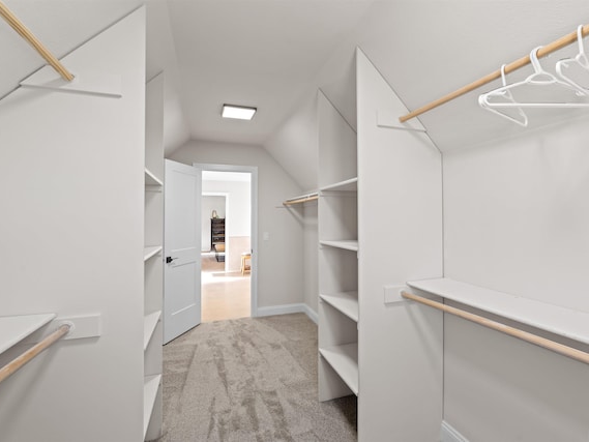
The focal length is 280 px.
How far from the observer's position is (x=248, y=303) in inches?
196

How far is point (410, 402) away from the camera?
1.66 meters

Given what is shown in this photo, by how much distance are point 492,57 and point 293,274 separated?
3.76 metres

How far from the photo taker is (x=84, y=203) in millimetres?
1285

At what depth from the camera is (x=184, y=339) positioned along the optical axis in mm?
3488

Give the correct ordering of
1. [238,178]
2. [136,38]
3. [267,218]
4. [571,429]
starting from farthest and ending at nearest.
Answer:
[238,178], [267,218], [136,38], [571,429]

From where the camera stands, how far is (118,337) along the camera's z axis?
131 centimetres

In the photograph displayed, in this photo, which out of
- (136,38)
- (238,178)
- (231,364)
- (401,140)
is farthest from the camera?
(238,178)

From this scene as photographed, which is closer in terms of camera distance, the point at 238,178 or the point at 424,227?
the point at 424,227

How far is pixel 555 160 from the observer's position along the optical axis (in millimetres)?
1154

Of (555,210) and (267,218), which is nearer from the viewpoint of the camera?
(555,210)

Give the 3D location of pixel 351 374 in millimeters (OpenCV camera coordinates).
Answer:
(377, 1007, 1853)

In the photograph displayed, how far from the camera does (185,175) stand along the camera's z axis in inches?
145

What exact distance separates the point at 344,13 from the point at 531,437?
2.28 m

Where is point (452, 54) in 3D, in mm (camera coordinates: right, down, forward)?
(738, -775, 1289)

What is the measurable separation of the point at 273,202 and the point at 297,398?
109 inches

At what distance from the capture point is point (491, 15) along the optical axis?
1.08 metres

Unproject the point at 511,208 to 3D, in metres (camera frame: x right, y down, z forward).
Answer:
(1.06, -0.06, 1.34)

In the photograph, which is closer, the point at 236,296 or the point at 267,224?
the point at 267,224

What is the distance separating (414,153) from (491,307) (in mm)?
956

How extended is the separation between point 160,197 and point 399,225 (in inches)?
65.8

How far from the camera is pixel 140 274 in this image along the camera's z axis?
1.35m

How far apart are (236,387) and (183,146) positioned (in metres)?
3.08
